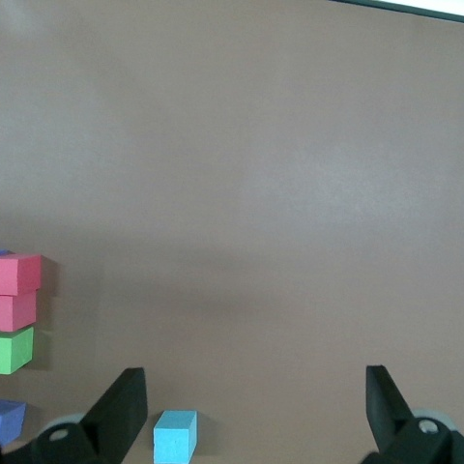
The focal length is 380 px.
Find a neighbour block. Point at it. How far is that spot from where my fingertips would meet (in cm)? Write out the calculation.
Where the fingertips would meet: at (256, 369), depth ≈ 16.4 cm
Neighbour block: at (175, 432), depth ≈ 61.1 cm
Ahead = object depth - fingertip depth = 61.1 - 16.4 = 44.7 cm
Right of the fingertips ≈ -16.4 cm
Down from the fingertips ≈ 26.8 cm
Distance = √(ahead² + right² + down²) = √(44.7² + (-16.4)² + 26.8²) = 54.6 cm
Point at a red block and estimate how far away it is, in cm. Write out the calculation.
Pixel: (10, 275)
Edges: (10, 254), (10, 295)
Size in the image = 295 - 254 = 41 px
True size ≈ 6.5 cm
Distance = focal length × true size / size in the image = 380 × 6.5 / 41 = 60.2 cm
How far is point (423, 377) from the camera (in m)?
0.661
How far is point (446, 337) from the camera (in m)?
0.656
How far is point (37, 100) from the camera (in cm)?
63.6
